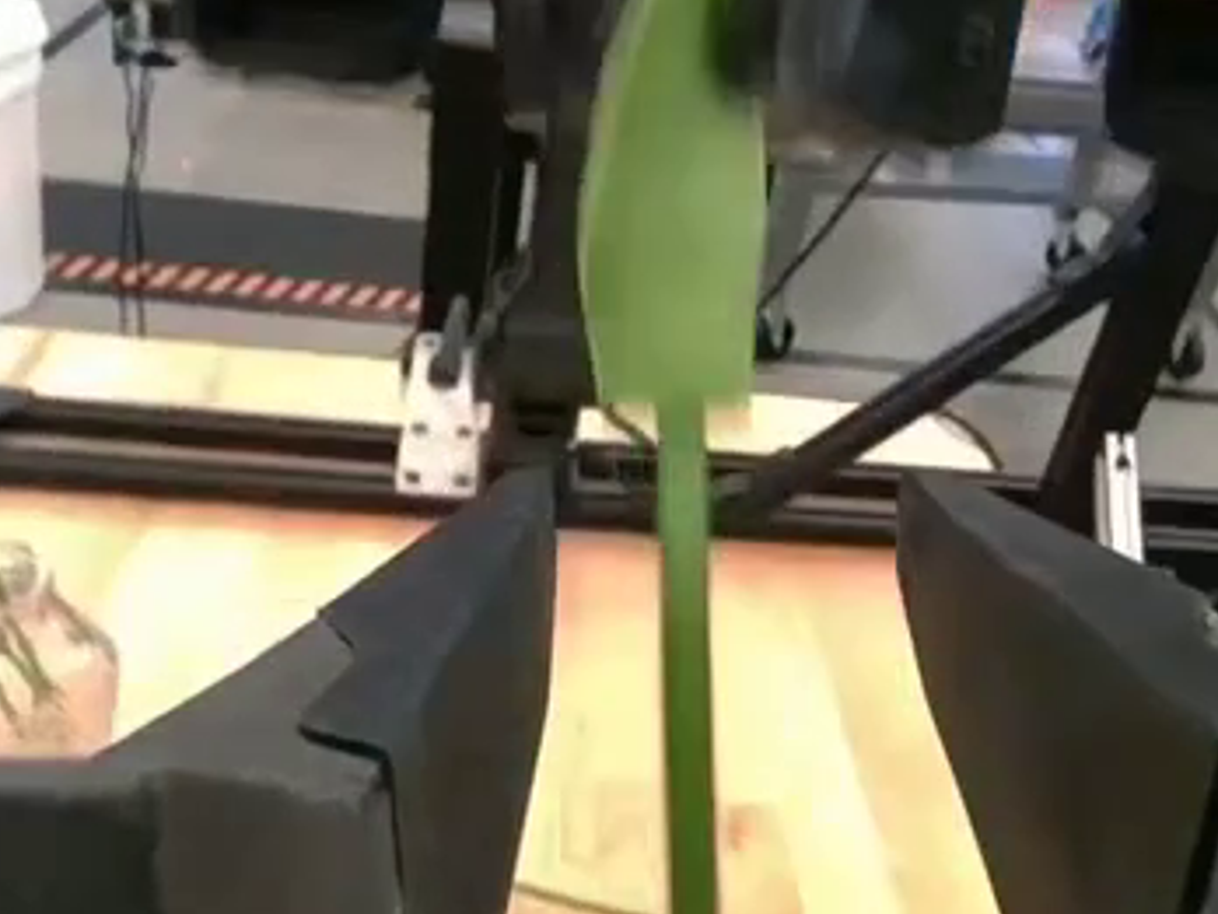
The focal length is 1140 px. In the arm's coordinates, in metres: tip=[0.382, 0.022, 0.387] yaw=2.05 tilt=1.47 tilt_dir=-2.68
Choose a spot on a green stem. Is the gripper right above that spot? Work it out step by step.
Green stem: pixel (680, 471)
Going straight down, the gripper lands at: (730, 542)
Offset right in the image ≈ -0.006 m
Offset up in the image ≈ 0.001 m
Image right, in the arm's axes = (cos(yaw), sin(yaw)) = (cos(2.05), sin(2.05)) = (-0.461, 0.887)
Image up, in the arm's axes = (-sin(yaw), cos(yaw)) = (-0.887, -0.461)
Move = offset right · image right + offset up · image up = -0.006 · (-0.461, 0.887) + 0.001 · (-0.887, -0.461) = (0.002, -0.006) m
Target = tip + move = (0.382, 0.022) + (0.002, -0.006) = (0.384, 0.016) m
Length of the move = √(0.002² + (-0.006)²) = 0.006 m
Lined up (within 0.02 m)? 0.006 < 0.02, so yes
